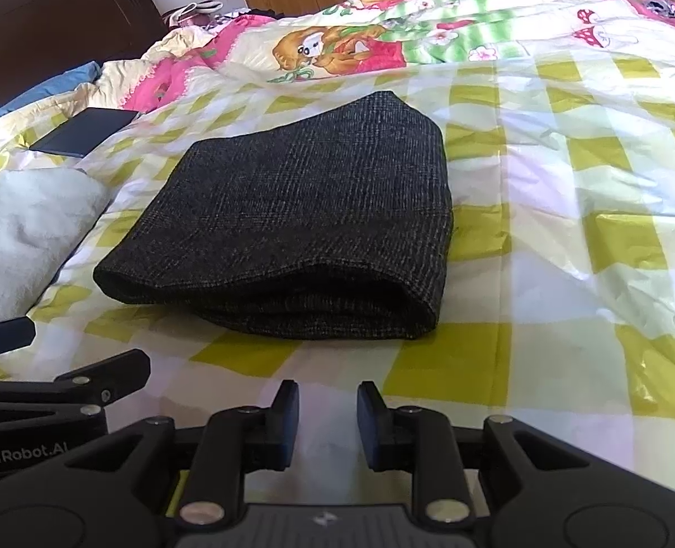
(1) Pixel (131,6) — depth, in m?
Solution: Approximately 1.193 m.
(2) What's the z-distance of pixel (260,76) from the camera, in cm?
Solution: Its depth is about 74.6 cm.
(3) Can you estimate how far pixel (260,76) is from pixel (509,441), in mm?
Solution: Straight line: 815 mm.
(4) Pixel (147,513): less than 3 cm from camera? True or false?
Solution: false
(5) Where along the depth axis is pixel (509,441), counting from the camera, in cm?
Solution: Pixel (509,441) sits about 7.5 cm away.
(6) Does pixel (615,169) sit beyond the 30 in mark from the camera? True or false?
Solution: false
